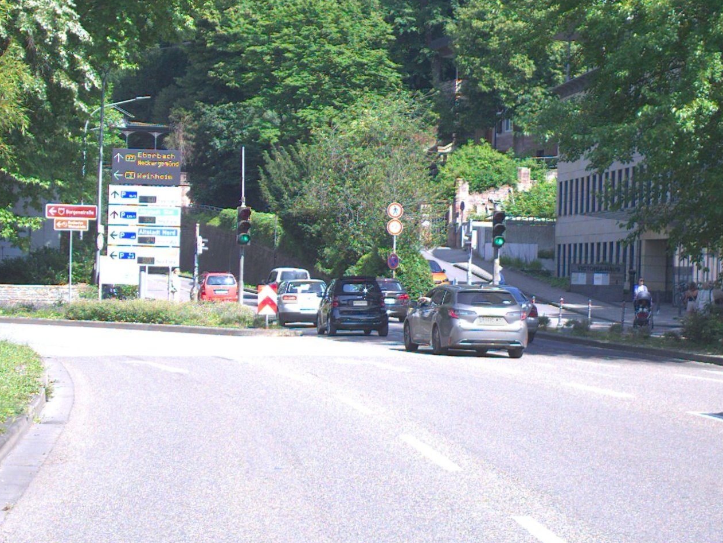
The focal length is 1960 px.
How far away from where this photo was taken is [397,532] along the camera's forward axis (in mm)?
11435

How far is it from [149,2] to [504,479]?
5947cm

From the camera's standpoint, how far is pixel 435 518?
12.1 metres

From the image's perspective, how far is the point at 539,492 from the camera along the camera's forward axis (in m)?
13.5

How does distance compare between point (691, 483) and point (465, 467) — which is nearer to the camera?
point (691, 483)

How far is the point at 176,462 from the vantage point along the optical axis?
15.6 m

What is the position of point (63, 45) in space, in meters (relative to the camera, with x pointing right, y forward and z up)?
(-6.80, 44.81, 5.12)

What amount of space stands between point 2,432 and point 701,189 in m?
32.6

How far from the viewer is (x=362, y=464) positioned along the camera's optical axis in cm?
1554

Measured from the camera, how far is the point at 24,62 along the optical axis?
1500 inches

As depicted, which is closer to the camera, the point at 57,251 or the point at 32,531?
the point at 32,531

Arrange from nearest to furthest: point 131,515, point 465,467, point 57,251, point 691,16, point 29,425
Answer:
point 131,515, point 465,467, point 29,425, point 691,16, point 57,251

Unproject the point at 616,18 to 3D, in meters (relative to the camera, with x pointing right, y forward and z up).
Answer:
(5.25, 40.61, 5.17)

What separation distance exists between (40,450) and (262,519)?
4.97 m

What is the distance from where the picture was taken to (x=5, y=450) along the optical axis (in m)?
14.8

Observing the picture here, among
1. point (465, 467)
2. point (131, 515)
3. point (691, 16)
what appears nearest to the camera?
point (131, 515)

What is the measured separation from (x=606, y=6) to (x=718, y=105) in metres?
4.93

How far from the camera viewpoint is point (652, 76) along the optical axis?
142 feet

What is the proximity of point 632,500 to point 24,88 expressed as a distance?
2665 centimetres

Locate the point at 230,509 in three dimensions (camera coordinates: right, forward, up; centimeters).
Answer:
(-84, 1255, -151)

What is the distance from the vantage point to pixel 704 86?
40.1m

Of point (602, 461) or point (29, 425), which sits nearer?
point (602, 461)

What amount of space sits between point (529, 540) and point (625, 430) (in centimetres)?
793
